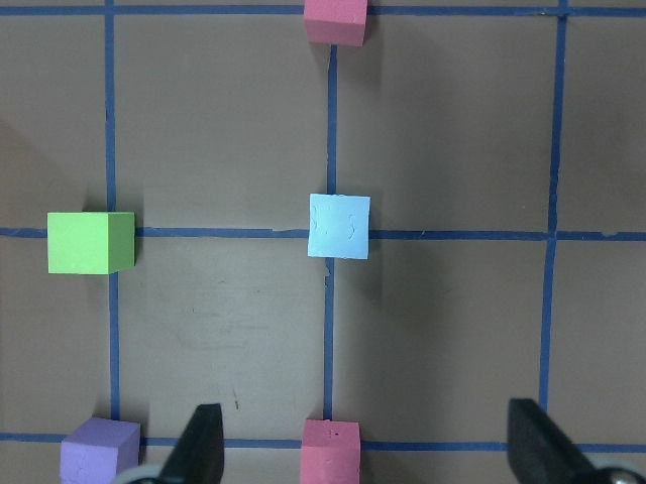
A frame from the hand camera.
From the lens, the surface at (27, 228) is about 516 mm away.
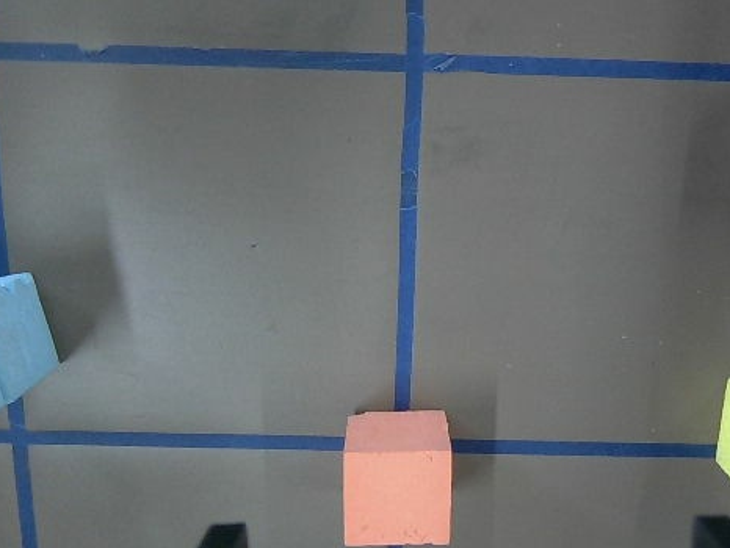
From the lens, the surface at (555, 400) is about 460 mm away.
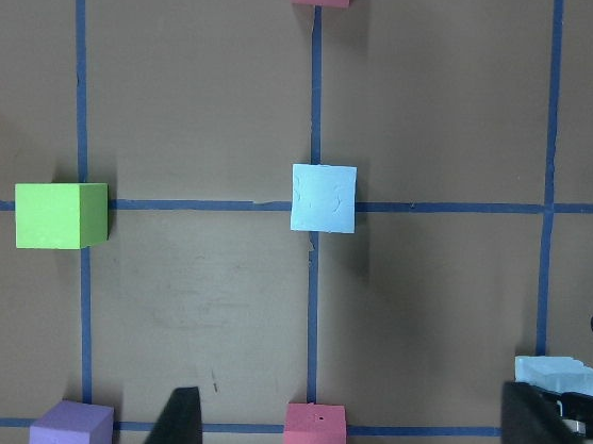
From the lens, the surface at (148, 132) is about 510 mm away.
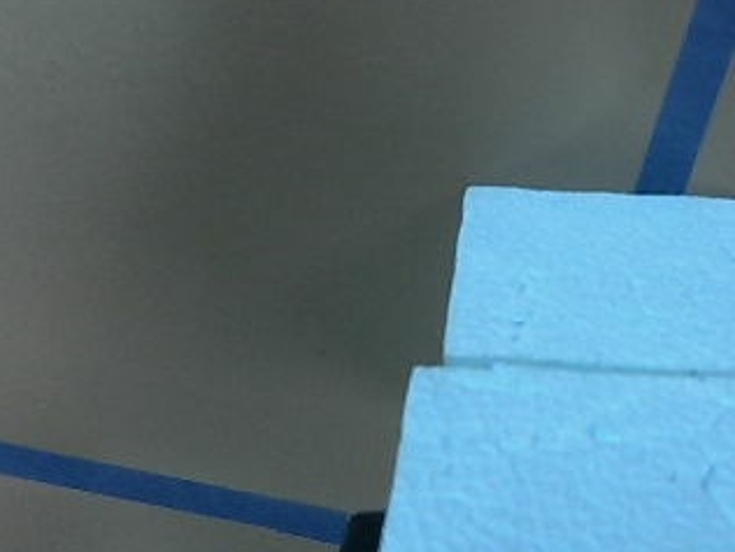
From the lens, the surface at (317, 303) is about 239 mm away.
